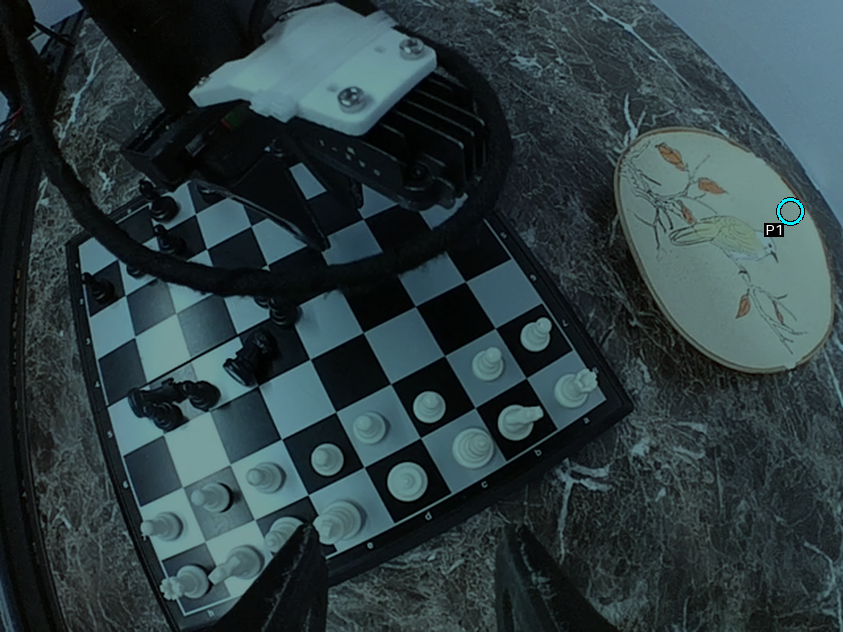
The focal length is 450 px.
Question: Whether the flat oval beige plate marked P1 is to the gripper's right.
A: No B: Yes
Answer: B: Yes

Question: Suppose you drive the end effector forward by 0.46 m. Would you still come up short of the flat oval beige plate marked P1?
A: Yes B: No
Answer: B: No

